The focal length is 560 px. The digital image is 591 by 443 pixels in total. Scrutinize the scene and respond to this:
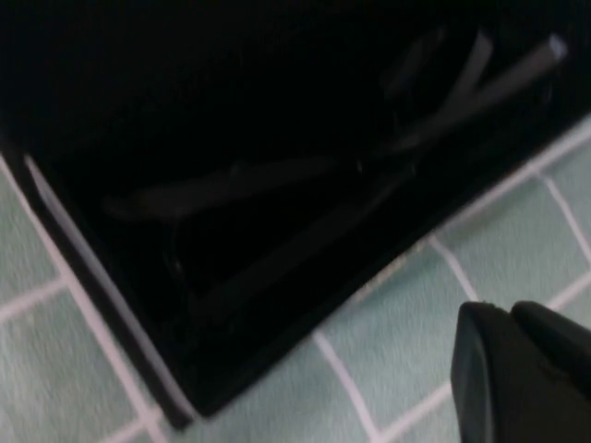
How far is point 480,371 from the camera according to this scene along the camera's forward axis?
0.084 metres

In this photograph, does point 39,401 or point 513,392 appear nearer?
point 513,392

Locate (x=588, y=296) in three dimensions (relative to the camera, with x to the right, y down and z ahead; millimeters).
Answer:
(94, 20, 180)

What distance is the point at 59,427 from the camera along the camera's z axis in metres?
0.132

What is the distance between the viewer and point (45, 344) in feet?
0.446

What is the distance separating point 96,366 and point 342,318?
0.212 ft

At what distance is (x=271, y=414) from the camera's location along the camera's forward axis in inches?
5.66

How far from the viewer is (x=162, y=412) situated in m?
0.138

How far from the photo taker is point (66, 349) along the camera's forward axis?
13.7cm

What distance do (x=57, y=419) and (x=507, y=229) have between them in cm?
13.9

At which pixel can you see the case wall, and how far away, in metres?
(93, 253), 0.119 metres

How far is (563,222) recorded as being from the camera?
0.185 meters

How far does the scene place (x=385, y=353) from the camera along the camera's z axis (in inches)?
6.16

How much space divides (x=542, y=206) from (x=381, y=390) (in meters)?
0.084

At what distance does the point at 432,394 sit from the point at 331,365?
31mm

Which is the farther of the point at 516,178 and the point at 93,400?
the point at 516,178

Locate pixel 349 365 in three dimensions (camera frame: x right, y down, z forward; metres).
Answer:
(0.015, 0.036, 0.153)

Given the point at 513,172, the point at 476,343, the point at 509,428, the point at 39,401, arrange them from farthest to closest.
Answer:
the point at 513,172
the point at 39,401
the point at 476,343
the point at 509,428
